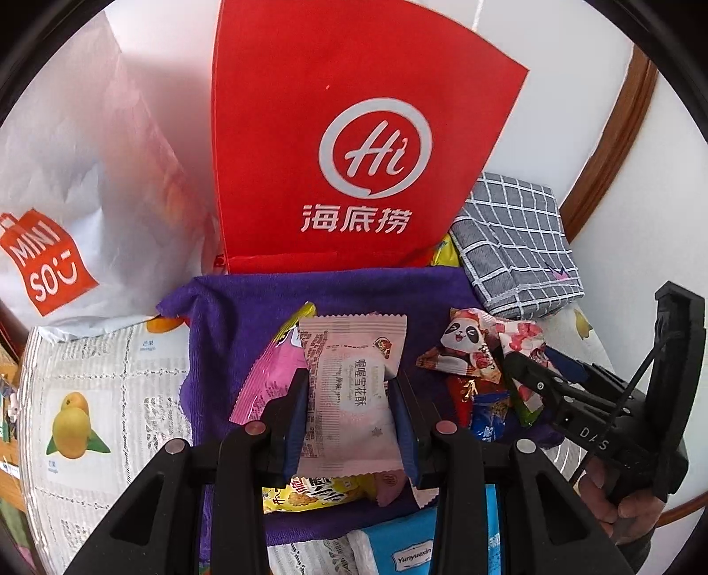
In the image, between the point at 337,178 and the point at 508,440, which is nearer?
the point at 337,178

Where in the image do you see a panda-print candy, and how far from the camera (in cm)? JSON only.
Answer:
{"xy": [465, 340], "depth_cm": 22.1}

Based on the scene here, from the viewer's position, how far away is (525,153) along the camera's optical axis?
336 millimetres

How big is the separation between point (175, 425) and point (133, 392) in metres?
0.051

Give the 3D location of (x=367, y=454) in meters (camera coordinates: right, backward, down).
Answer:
(0.007, -0.096, 0.058)

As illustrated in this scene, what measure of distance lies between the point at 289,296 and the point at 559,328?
1.354 feet

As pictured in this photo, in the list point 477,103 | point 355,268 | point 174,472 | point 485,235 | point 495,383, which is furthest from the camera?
point 485,235

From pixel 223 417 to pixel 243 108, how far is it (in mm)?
203

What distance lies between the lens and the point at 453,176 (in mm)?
202

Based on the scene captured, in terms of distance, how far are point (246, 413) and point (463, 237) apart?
0.283 metres

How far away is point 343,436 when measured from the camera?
0.323ft

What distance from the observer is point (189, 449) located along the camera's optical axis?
2.55 inches

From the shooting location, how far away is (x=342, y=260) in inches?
10.02

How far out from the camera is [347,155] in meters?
0.165

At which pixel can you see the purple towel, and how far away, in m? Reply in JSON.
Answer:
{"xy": [230, 309], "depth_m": 0.220}

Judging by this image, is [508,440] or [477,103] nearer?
[477,103]

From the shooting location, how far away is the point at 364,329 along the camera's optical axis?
4.73 inches

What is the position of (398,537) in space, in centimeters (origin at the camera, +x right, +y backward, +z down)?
(2.8, -11.2, 13.2)

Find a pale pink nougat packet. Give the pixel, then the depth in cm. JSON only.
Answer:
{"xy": [349, 393], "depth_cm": 10.6}

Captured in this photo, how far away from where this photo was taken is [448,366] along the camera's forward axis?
230 millimetres
